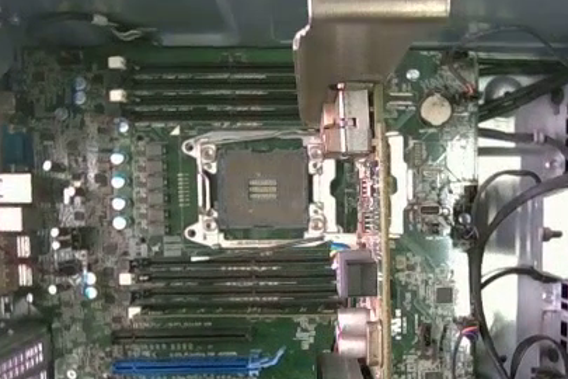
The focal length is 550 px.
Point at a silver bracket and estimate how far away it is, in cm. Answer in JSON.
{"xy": [368, 6], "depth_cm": 9.9}
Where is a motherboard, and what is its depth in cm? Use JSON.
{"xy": [199, 216], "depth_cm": 35.9}
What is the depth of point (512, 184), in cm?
37.9
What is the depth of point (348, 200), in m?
0.361
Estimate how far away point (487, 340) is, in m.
0.366
